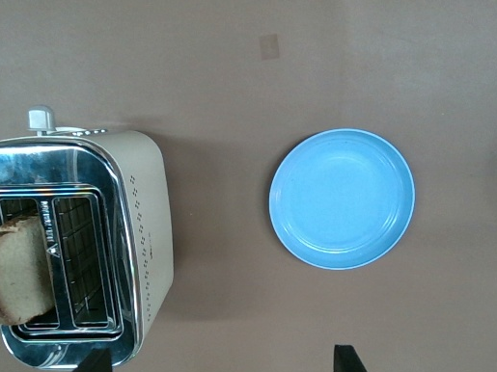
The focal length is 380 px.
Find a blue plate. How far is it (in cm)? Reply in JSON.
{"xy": [344, 189], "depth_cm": 52.4}
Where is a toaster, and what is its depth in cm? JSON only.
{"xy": [93, 184], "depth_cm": 34.7}
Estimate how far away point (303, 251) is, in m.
0.54
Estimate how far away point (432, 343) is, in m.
0.59
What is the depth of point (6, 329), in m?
0.39
